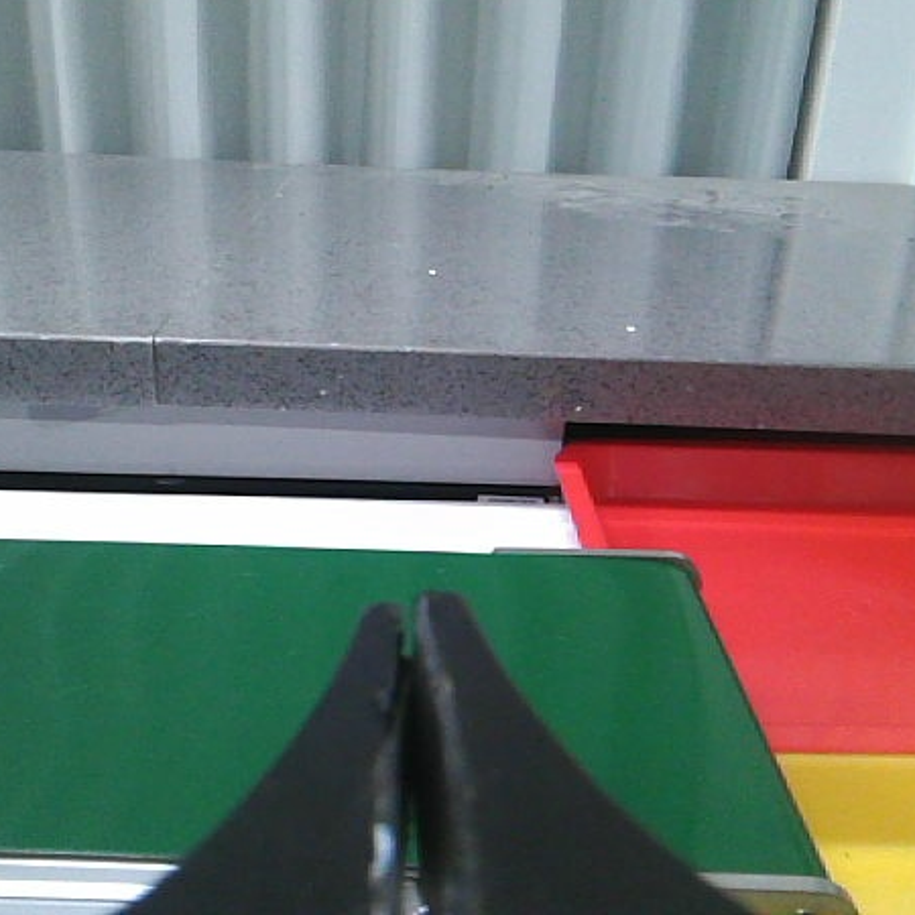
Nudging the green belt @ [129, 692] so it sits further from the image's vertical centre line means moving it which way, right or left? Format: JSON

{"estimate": "left"}

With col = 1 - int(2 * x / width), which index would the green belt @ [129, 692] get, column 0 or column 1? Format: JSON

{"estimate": "column 1"}

